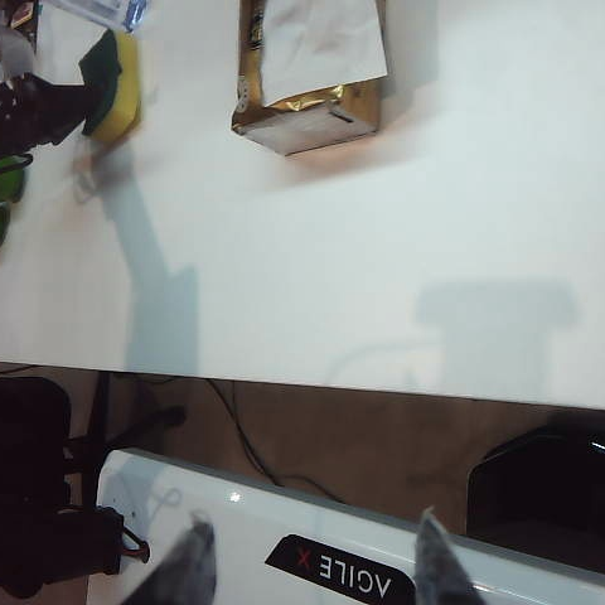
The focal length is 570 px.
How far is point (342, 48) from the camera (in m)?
0.36
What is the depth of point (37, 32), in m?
0.83
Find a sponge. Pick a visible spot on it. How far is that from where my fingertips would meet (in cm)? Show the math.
Where the fingertips would meet: pixel (319, 523), depth ≈ 9.6 cm
Sponge: pixel (109, 66), depth ≈ 60.6 cm
Forward = object depth − fingertip depth = 60.6 − 9.6 = 51.0 cm
Right of the fingertips ≈ -26.9 cm
Down from the fingertips ≈ -28.4 cm
Distance = √(forward² + right² + down²) = √(51.0² + (-26.9)² + (-28.4)²) = 64.3 cm
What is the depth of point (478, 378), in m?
0.33
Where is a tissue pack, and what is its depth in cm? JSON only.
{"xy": [335, 114], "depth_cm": 37.0}
